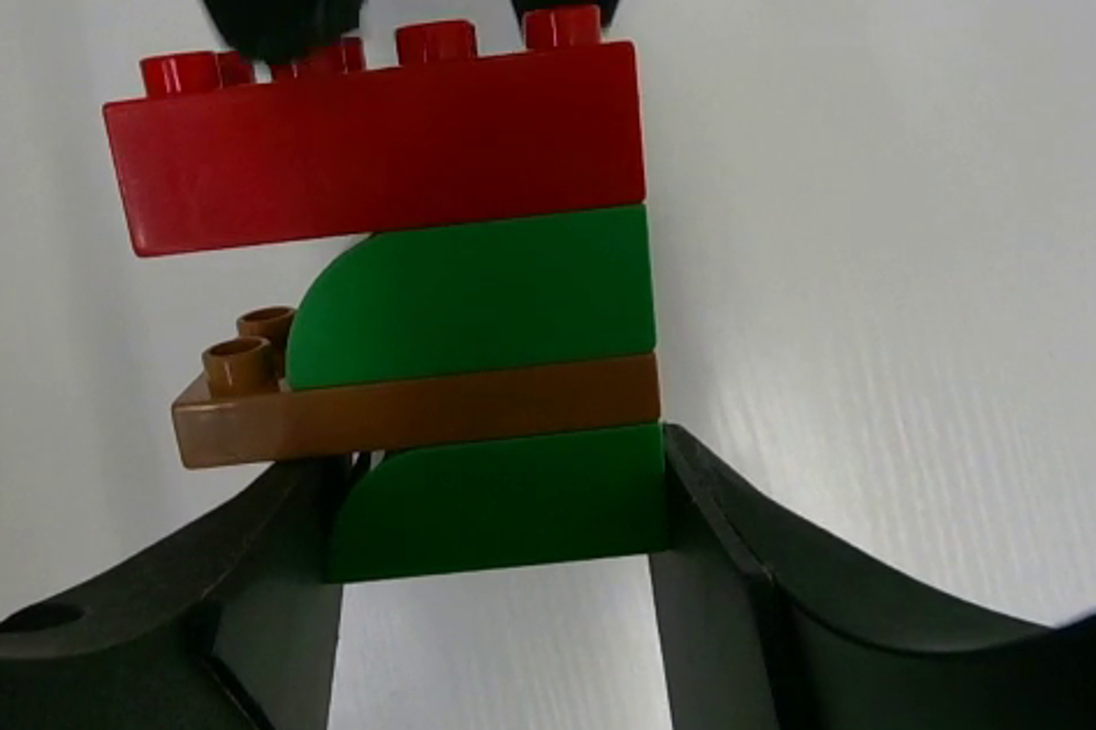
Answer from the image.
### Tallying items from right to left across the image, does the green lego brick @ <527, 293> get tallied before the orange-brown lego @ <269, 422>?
Yes

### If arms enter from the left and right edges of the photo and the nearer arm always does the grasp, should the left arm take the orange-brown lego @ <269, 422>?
Yes

